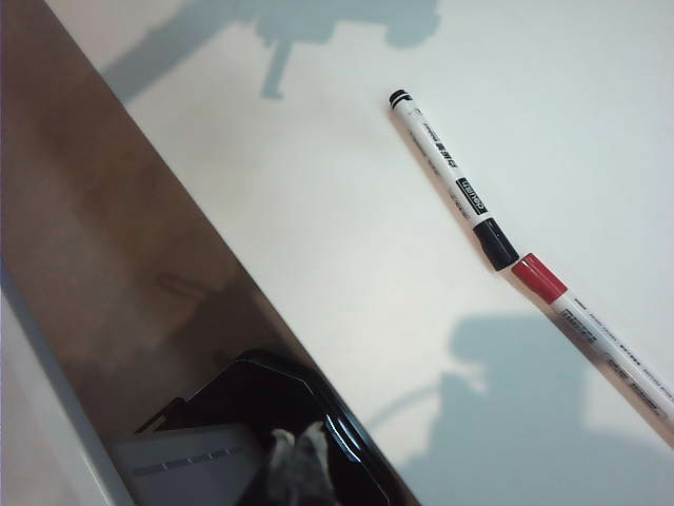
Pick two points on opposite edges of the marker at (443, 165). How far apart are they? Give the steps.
Physical size ~ 14.4 cm
Edges: (395, 93), (508, 264)
Size in pixels = sqrt((508 - 395)**2 + (264 - 93)**2) = 205 px
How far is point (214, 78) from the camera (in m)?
0.395
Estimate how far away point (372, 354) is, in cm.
32.0
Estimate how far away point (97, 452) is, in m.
0.372
